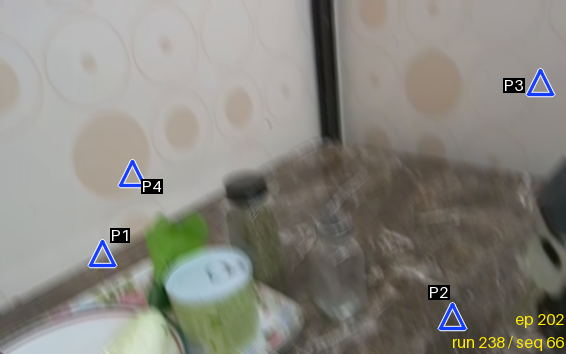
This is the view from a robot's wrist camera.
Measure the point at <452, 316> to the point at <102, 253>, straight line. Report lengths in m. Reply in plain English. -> The direct distance between the point at <452, 316> and the point at <102, 253> works out to 0.460 m.
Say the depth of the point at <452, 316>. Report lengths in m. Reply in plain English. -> The point at <452, 316> lies at roughly 0.425 m from the camera.
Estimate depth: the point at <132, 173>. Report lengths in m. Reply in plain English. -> The point at <132, 173> has a depth from the camera of 0.678 m.
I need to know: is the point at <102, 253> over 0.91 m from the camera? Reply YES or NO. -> NO.
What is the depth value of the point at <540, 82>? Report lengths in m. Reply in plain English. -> Judging by eye, the point at <540, 82> is 0.674 m from the camera.
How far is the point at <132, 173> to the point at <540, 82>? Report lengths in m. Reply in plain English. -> Between the point at <132, 173> and the point at <540, 82>, the distance is 0.591 m.
